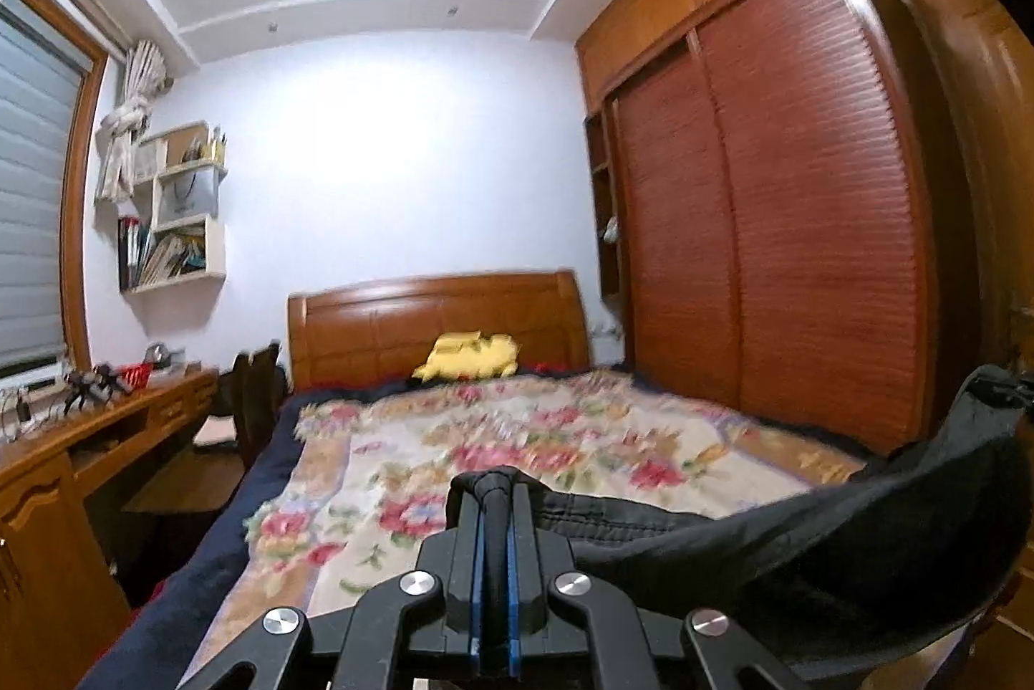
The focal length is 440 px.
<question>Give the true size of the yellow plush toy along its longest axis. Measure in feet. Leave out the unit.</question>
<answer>1.2</answer>
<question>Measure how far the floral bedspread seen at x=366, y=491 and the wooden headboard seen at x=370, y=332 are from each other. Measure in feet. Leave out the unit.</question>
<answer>3.6</answer>
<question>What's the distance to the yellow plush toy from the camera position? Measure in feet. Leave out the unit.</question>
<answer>6.0</answer>
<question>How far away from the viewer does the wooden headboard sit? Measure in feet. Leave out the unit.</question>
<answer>6.3</answer>
